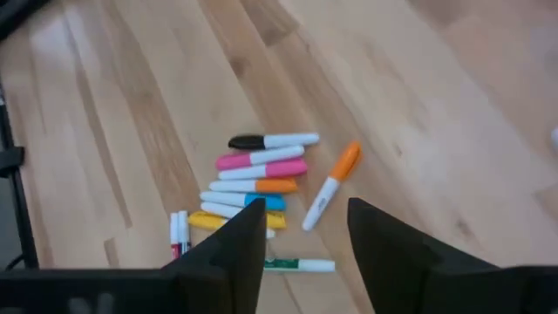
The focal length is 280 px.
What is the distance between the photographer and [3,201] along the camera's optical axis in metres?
0.371

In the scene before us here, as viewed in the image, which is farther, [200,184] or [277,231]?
[200,184]

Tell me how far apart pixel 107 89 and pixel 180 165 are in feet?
0.506

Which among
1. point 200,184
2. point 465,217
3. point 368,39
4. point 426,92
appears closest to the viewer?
point 465,217

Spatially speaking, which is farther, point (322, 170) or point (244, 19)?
point (244, 19)

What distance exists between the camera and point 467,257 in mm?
62

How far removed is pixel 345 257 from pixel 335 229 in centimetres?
2.4

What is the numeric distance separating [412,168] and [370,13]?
15.2cm

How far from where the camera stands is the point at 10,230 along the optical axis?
358mm

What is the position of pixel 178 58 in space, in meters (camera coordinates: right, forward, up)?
(-0.118, 0.327, 0.115)

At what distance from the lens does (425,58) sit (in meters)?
0.245

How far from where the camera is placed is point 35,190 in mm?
358

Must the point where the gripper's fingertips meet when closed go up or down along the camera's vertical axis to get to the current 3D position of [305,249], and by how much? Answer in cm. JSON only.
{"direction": "down", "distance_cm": 6.1}

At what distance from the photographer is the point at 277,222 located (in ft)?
0.819

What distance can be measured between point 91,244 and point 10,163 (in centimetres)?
17.7

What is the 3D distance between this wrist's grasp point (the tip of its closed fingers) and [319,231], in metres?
0.146

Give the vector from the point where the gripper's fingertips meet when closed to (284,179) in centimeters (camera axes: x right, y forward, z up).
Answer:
(-0.6, 14.9, -0.1)

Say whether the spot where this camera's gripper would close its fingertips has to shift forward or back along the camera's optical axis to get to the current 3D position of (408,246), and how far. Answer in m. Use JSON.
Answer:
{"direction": "back", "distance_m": 0.042}

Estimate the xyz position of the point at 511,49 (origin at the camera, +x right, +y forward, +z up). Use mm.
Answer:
(188, 226, 88)

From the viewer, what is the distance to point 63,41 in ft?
1.295

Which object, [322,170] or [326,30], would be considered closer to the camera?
[322,170]

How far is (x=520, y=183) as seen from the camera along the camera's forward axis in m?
0.209

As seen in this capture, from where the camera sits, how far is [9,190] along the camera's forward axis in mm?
372

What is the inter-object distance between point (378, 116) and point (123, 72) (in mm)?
307

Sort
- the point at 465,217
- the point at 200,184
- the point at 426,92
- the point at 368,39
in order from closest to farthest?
the point at 465,217, the point at 426,92, the point at 368,39, the point at 200,184

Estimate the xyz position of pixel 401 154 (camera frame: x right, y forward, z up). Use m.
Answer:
(0.102, 0.237, 0.003)

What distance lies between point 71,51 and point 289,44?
1.034 feet
